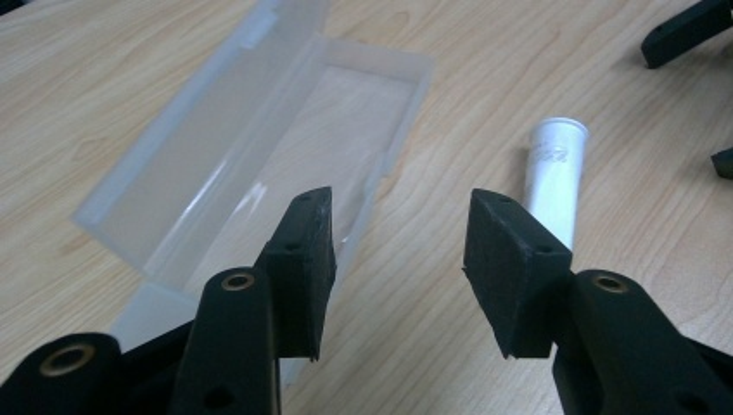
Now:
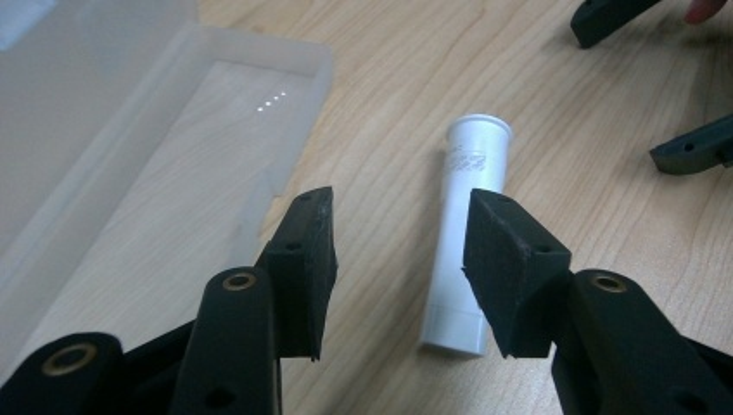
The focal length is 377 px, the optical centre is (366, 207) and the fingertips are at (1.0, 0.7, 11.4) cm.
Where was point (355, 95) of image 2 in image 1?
[447, 99]
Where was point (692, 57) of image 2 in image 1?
out of view
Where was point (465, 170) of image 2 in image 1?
[550, 161]
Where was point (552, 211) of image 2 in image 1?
[619, 203]
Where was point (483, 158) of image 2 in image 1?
[565, 152]
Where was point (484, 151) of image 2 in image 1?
[566, 147]
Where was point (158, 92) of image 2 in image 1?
[288, 88]
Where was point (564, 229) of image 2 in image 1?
[629, 219]
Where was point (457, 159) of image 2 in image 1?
[542, 153]
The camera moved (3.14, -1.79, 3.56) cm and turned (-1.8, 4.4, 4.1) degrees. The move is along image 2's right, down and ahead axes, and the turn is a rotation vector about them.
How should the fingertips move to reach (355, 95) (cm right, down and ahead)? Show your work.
In image 1: (447, 99)
Lens distortion: small
Without the rotation = (447, 99) rotated by (1.8, -4.4, -4.1) degrees = (410, 83)
Shift in x = 410 - 355 = 55 px
Pixels from centre = 410 - 366 = 44 px
Depth = (focal length · move right - pixels from centre · move ahead) / shift = (377 · 3.14 - 44 · 3.56) / 55 = (1183.78 - 156.64) / 55 = 1027.14 / 55 = 18.7 cm
Right of the camera = (x - centre x) · depth / focal length = (355 - 366) · 18.7 / 377 = -0.5 cm
Down from the camera = (y - centre y) · depth / focal length = (95 - 207) · 18.7 / 377 = -5.6 cm
From the fingertips = (right, down, depth) - fingertips = (-0.5, -5.6, 18.7) - (1.0, 0.7, 11.4) = (-1.5, -6.3, 7.3) cm
Between the fingers? no
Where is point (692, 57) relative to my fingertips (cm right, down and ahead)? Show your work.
In image 1: out of view, so can't triangulate
Depth by eye ≈ 19.2 cm
Right of the camera ≈ 16.8 cm
Down from the camera ≈ -7.7 cm
From the fingertips = (right, down, depth) - fingertips = (16.8, -7.7, 19.2) - (1.0, 0.7, 11.4) = (15.8, -8.4, 7.8) cm
Between the fingers? no
